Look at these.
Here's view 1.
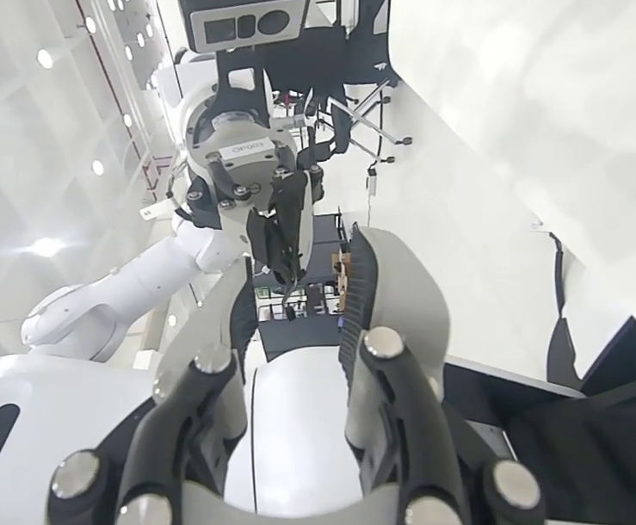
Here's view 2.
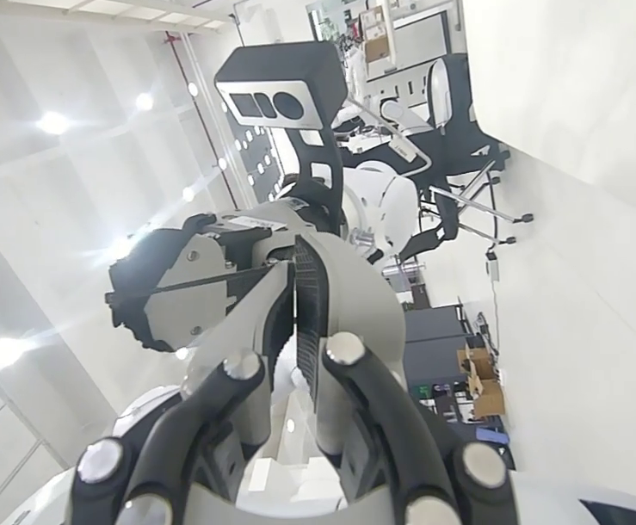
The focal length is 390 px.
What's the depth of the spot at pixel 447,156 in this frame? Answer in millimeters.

about 2663 mm

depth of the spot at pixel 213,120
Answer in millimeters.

about 7164 mm

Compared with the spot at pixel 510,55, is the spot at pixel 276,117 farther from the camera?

nope

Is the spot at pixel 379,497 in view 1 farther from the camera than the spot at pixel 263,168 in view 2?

nope

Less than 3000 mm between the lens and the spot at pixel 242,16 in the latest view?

nope

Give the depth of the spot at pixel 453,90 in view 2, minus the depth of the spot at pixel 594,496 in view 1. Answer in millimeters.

2069 mm

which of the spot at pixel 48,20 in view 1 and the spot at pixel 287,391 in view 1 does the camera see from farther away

the spot at pixel 48,20 in view 1

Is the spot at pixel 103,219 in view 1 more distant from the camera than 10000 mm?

nope

